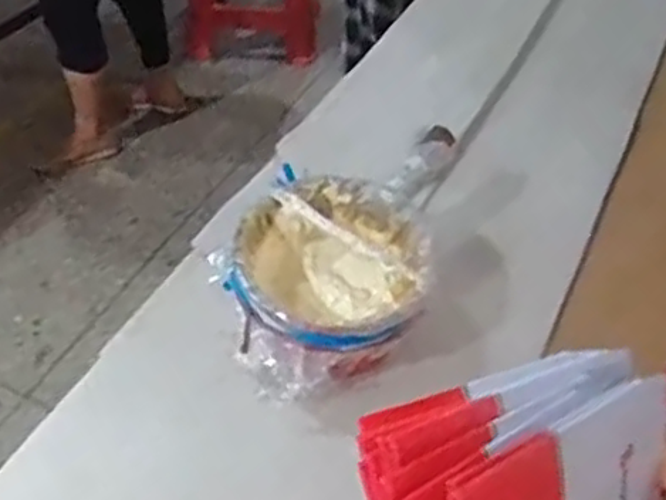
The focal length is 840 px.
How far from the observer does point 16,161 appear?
6.558 ft

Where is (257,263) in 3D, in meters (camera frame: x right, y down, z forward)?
(-0.074, 0.013, 0.830)

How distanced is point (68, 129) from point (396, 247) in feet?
4.593

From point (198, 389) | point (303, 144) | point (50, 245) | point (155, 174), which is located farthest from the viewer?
point (155, 174)

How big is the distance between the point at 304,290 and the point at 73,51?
1.212 m

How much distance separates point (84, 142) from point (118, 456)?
1416 millimetres

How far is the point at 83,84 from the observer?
6.124 feet

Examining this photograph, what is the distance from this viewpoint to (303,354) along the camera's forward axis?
74.0 cm

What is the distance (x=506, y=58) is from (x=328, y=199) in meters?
0.579

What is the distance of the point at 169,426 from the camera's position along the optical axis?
734 millimetres

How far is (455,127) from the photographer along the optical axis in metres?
1.056

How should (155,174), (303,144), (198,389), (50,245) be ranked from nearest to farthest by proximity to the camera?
1. (198,389)
2. (303,144)
3. (50,245)
4. (155,174)

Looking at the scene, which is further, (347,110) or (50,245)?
(50,245)

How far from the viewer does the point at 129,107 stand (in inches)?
81.81

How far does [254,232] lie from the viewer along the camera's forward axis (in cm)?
80.1

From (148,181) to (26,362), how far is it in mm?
570

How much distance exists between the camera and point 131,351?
0.769 metres

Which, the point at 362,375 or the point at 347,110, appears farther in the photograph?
the point at 347,110

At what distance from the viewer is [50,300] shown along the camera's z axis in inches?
67.08

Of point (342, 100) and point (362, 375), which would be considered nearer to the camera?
point (362, 375)

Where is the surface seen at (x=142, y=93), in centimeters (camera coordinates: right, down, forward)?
(-47.2, -38.9, 208.6)

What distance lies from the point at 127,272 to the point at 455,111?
3.417 feet

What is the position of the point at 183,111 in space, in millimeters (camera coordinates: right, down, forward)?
(-380, -353, 2146)
